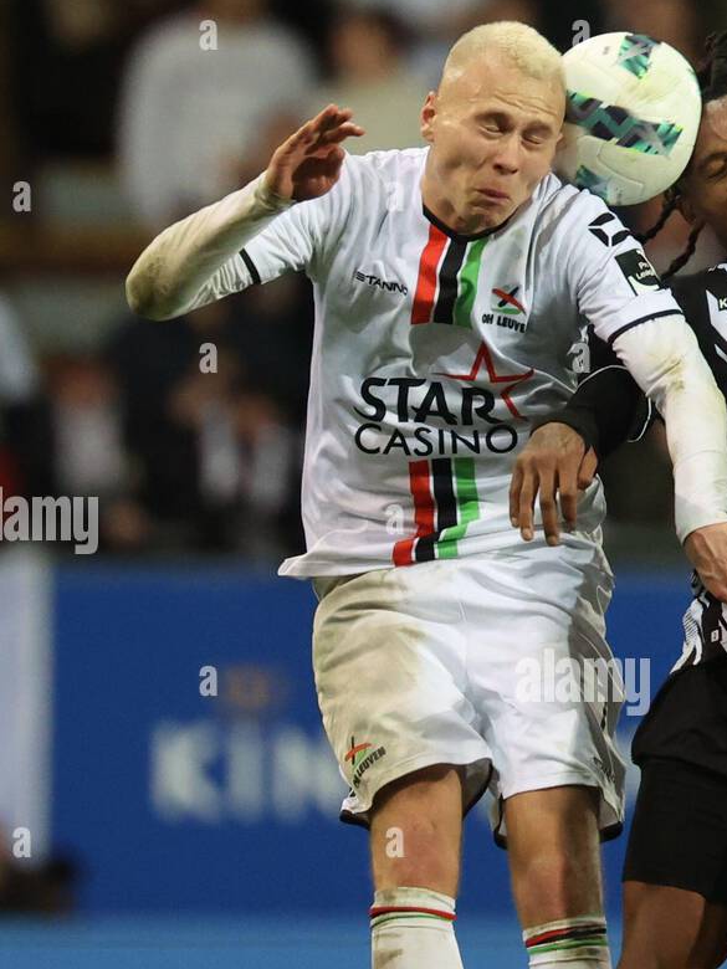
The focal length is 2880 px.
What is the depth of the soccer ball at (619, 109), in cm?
544.5
